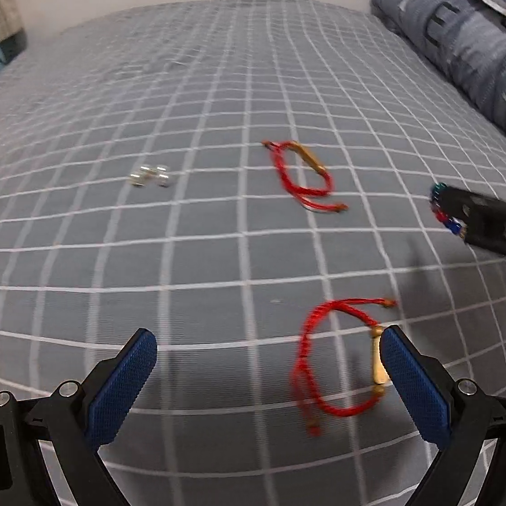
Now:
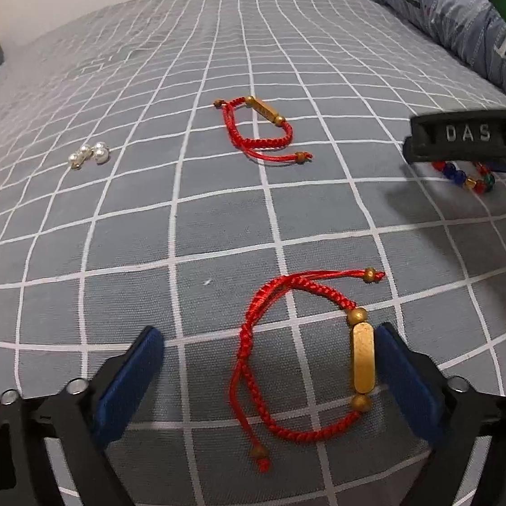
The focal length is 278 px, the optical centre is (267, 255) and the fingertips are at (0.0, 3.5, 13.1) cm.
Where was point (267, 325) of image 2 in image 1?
[318, 334]
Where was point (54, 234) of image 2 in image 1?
[128, 248]
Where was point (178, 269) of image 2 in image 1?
[251, 289]
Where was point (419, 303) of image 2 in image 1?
[418, 324]
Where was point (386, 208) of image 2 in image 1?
[400, 253]
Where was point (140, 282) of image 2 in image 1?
[219, 297]
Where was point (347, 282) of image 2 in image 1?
[373, 307]
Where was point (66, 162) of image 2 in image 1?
[124, 177]
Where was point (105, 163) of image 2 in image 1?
[169, 186]
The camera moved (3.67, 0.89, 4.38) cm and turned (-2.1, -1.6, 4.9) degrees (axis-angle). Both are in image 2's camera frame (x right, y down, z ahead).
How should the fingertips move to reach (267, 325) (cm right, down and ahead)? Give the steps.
Same point in image 1: (318, 334)
Lens distortion: small
Without the rotation = (318, 334) rotated by (2.1, 1.6, -4.9) degrees = (332, 319)
Disparity in x = 332 - 267 = 65 px
Pixels from centre = 332 - 267 = 65 px
Depth = (focal length * move right - pixels from centre * move ahead) / disparity = (278 * 3.67 - 65 * 4.38) / 65 = (1020.26 - 284.7) / 65 = 735.56 / 65 = 11.3 cm
Right of the camera = (x - centre x) * depth / focal length = (267 - 267) * 11.3 / 278 = 0.0 cm
Down from the camera = (y - centre y) * depth / focal length = (325 - 255) * 11.3 / 278 = 2.8 cm
Offset = (right, down, depth) - fingertips = (0.0, 2.8, 11.3) - (0.0, 3.5, 13.1) = (0.0, -0.7, -1.8) cm
Between the fingers? maybe
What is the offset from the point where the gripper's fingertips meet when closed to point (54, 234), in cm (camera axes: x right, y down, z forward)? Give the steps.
Same point in image 1: (128, 248)
Lens distortion: too large to triangulate
Depth ≈ 13.2 cm
Right of the camera ≈ -12.9 cm
Down from the camera ≈ -1.3 cm
Offset = (right, down, depth) - fingertips = (-12.9, -1.3, 13.2) - (0.0, 3.5, 13.1) = (-12.9, -4.8, 0.1) cm
Between the fingers? no
